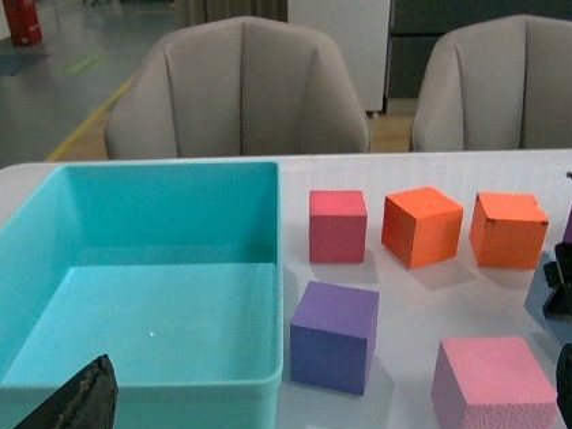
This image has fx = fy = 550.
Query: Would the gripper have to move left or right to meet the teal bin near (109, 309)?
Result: Left.
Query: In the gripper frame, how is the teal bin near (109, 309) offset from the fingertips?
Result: Left 0.162 m, down 0.248 m, forward 0.334 m.
